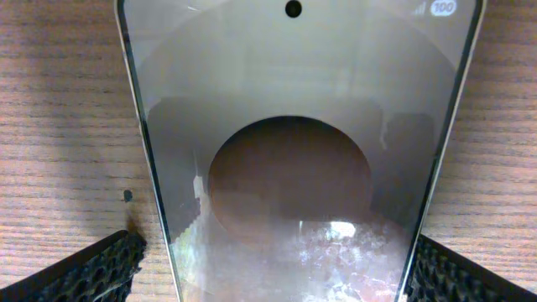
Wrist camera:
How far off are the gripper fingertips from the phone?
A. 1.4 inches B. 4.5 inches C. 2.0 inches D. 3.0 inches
A. 1.4 inches
